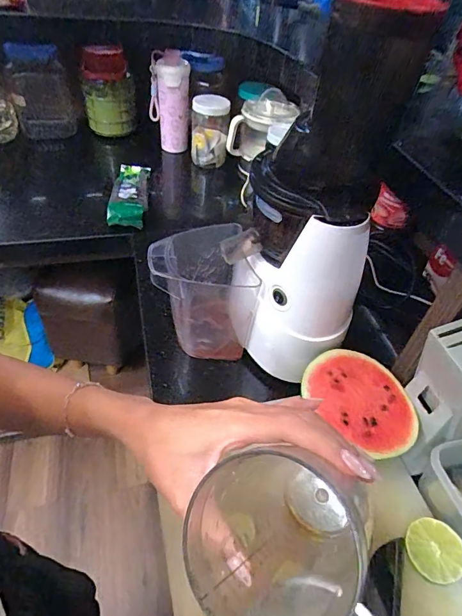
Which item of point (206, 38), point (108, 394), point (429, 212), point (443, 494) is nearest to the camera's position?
point (108, 394)

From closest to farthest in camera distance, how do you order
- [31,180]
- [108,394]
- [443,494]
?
[108,394] → [443,494] → [31,180]

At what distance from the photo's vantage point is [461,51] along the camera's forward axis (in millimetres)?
441

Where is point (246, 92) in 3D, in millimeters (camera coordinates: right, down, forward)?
(40, -543, 1008)

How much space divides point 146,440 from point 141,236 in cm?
60.2

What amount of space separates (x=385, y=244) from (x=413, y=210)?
0.305 feet

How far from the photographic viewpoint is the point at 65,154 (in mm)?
1125

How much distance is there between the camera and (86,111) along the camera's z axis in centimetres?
105.1

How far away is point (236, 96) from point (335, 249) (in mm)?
789

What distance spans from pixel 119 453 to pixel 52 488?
23.1 centimetres

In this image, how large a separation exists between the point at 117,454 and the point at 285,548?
1.13m

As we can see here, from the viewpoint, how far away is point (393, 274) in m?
0.79

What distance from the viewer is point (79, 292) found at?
1109mm

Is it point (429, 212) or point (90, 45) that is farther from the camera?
point (90, 45)

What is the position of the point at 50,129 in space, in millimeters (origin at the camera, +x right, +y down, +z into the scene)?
(-491, -484, 1086)

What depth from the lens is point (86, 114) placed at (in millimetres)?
1060

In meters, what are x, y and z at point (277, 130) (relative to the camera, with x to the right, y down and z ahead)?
(0.106, -0.406, 0.913)

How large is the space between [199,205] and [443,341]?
0.86 meters

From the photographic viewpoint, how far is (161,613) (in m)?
1.05

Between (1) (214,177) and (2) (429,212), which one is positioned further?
(1) (214,177)

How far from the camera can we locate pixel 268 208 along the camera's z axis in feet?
1.49

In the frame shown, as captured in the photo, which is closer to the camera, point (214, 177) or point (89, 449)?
point (214, 177)

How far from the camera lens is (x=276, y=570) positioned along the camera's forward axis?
1.007 ft
